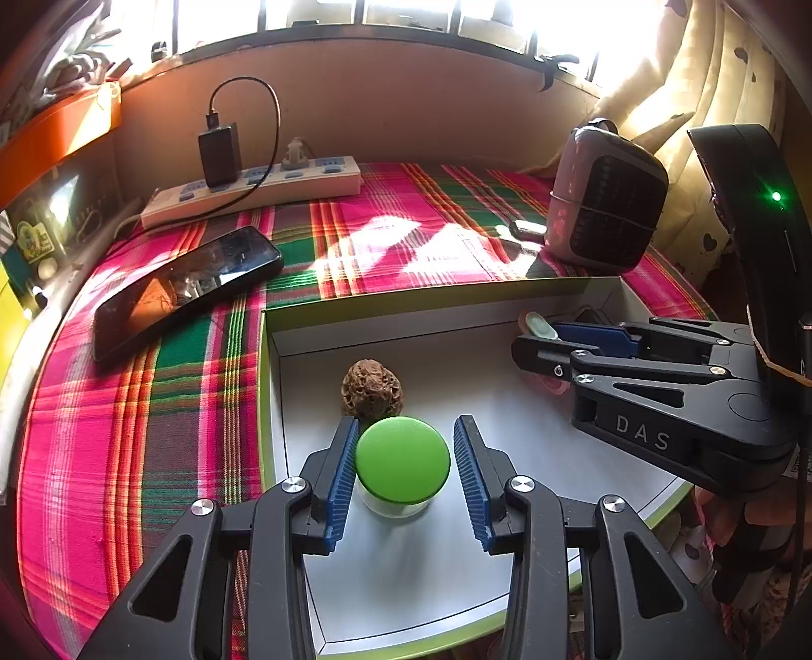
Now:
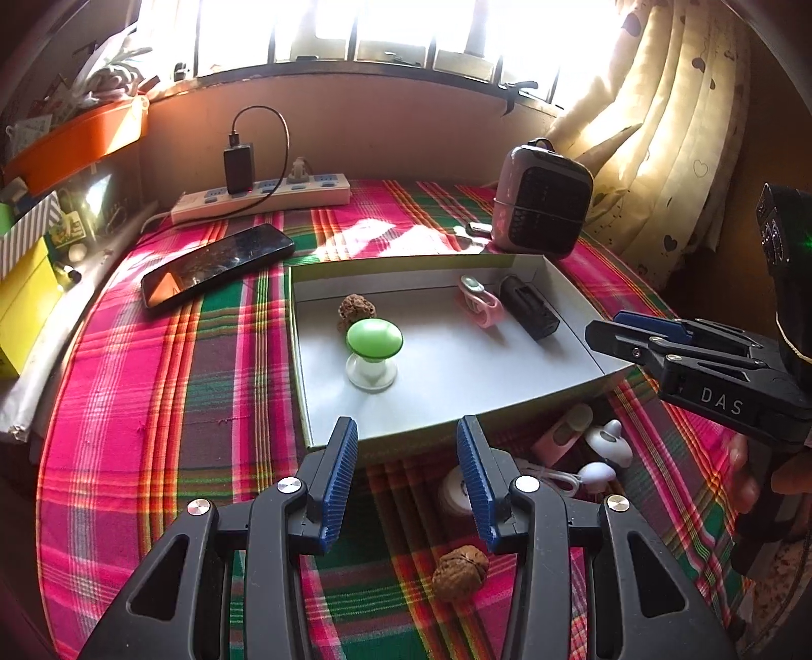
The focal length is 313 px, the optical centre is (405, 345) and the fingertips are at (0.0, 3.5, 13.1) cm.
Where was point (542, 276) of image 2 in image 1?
[616, 304]
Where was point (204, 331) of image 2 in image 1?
[159, 400]
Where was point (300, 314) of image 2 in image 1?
[286, 383]
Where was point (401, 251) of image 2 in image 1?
[431, 263]
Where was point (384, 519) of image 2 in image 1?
out of view
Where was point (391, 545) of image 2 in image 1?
out of view
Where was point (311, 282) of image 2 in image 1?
[302, 330]
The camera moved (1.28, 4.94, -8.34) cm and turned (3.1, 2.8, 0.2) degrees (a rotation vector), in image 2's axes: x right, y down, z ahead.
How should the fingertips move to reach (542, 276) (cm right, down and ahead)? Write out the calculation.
Same point in image 1: (616, 304)
Lens distortion: too large to triangulate
Depth ≈ 29.3 cm
Right of the camera ≈ 13.9 cm
Down from the camera ≈ -7.0 cm
From the fingertips = (right, down, depth) − fingertips = (13.9, -7.0, 29.3) − (0.0, 3.5, 13.1) = (13.9, -10.5, 16.2) cm
Between the fingers? no
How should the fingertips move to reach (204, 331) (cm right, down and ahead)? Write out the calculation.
Same point in image 1: (159, 400)
Lens distortion: too large to triangulate
Depth ≈ 20.8 cm
Right of the camera ≈ -15.7 cm
Down from the camera ≈ -1.1 cm
From the fingertips = (right, down, depth) − fingertips = (-15.7, -1.1, 20.8) − (0.0, 3.5, 13.1) = (-15.7, -4.6, 7.7) cm
Between the fingers? no
